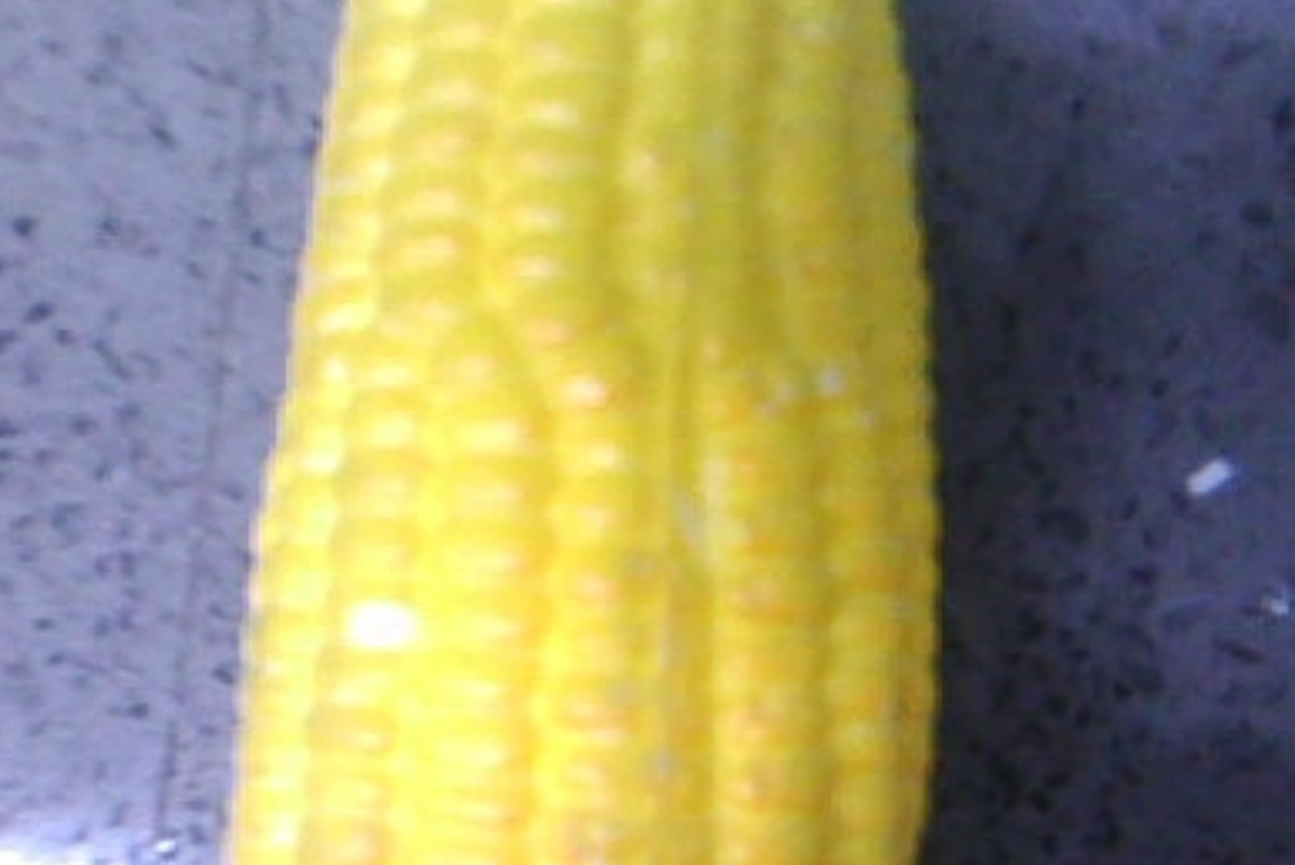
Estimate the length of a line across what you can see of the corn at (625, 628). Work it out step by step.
Real size ≈ 4.4 cm
Opposite edges: (254, 614), (933, 641)
Size in the image = √((933 - 254)² + (641 - 614)²) = 680 px
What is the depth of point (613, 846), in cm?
9.2
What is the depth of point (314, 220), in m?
0.113
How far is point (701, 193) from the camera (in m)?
0.100
